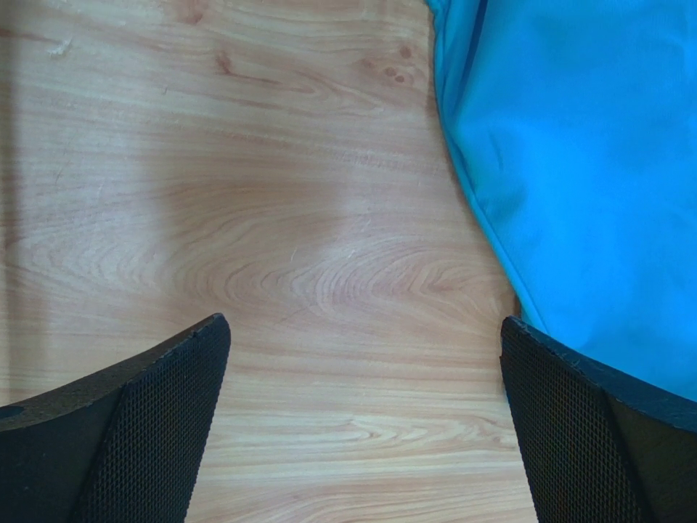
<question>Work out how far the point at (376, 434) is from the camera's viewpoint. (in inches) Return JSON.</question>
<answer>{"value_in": 10.6}</answer>
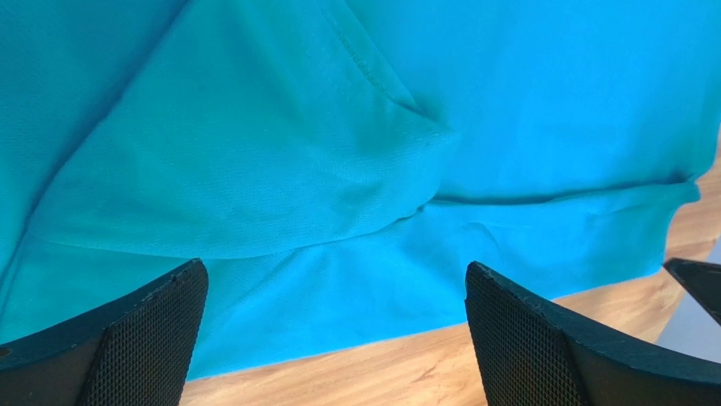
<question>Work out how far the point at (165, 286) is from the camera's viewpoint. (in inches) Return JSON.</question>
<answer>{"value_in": 4.4}</answer>
